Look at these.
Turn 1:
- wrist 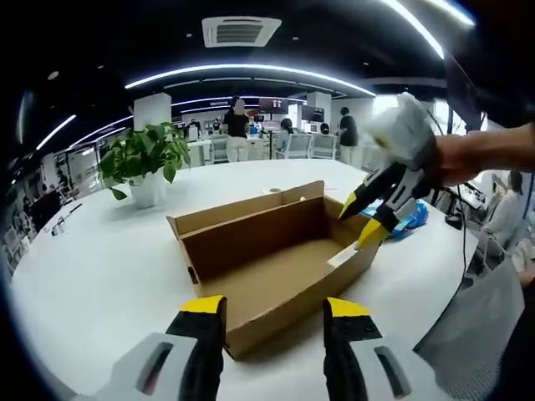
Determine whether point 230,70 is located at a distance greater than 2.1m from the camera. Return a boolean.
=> true
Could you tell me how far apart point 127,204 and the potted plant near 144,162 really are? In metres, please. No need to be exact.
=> It's about 0.3m.
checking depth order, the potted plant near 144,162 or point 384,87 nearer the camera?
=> Pretty sure it's the potted plant near 144,162.
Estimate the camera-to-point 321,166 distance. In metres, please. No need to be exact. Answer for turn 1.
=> Somewhere near 1.0m.
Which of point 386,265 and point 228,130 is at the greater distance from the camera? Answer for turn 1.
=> Point 228,130 sits farther back.
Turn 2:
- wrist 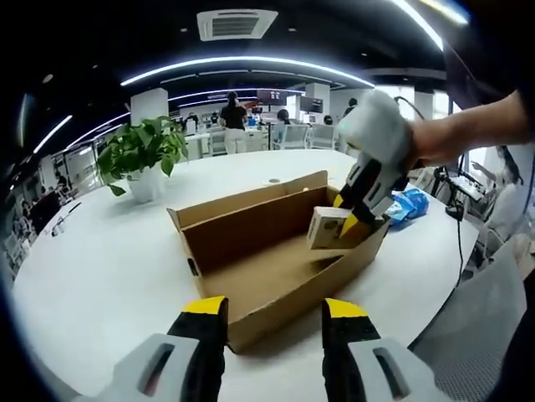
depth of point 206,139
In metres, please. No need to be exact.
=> Roughly 2.8m.
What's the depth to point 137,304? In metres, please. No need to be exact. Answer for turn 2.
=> It's roughly 0.2m from the lens.
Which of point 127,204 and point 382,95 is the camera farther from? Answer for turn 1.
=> Point 382,95, it's more distant.
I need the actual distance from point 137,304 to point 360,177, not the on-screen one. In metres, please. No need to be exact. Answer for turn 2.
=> Roughly 0.4m in a straight line.
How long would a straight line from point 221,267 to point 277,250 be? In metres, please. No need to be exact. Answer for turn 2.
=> The distance is about 0.1m.
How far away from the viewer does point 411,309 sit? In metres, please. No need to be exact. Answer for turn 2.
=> About 0.2m.
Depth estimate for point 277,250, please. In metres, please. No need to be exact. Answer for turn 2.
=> Maybe 0.3m.
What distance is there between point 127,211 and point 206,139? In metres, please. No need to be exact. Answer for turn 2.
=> About 2.8m, straight-line.
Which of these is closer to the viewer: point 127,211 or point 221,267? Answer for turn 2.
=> Point 221,267 sits closer.
